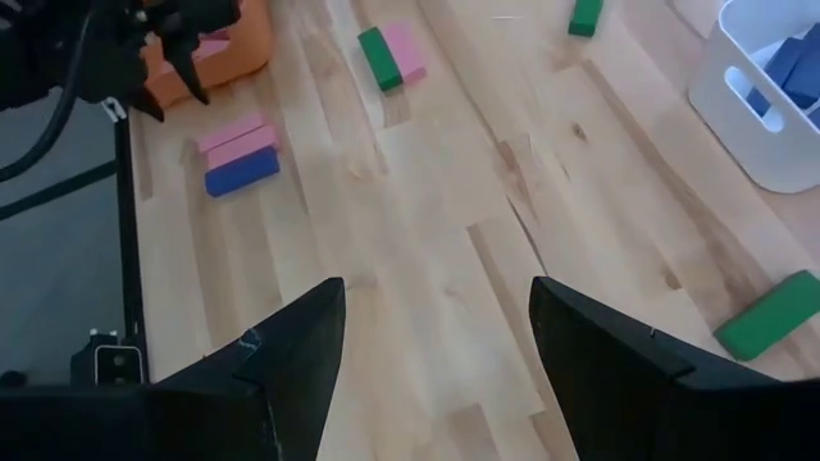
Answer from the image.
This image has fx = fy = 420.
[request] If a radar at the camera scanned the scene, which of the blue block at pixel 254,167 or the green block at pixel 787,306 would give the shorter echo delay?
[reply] the green block
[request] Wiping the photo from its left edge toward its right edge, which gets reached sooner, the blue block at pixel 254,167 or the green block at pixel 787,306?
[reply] the blue block
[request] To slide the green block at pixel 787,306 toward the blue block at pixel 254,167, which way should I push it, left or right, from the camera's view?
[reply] left
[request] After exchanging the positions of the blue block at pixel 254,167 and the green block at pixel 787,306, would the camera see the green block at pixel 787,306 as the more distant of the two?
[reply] yes
